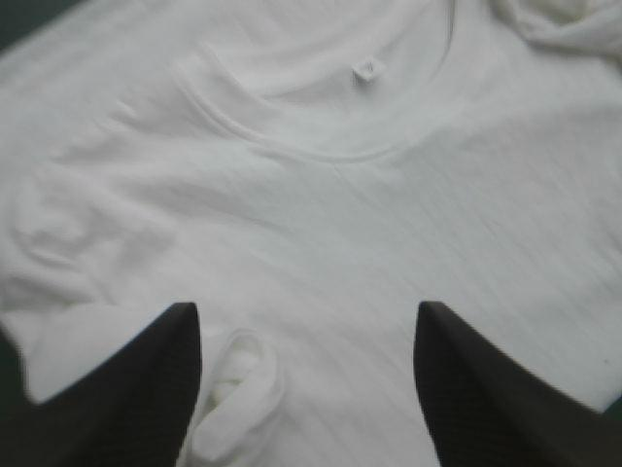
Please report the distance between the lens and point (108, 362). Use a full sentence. The estimated depth of point (108, 362) from the camera is 0.088 metres.
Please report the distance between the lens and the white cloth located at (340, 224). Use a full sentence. The estimated depth of the white cloth located at (340, 224) from the camera is 0.257 metres.
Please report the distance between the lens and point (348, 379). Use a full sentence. The estimated depth of point (348, 379) from the camera is 0.244 metres.
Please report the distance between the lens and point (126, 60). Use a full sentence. The estimated depth of point (126, 60) from the camera is 0.256 metres.
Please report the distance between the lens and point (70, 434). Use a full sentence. The estimated depth of point (70, 434) from the camera is 0.066 metres.
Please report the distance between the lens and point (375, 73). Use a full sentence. The estimated depth of point (375, 73) from the camera is 0.271 metres.
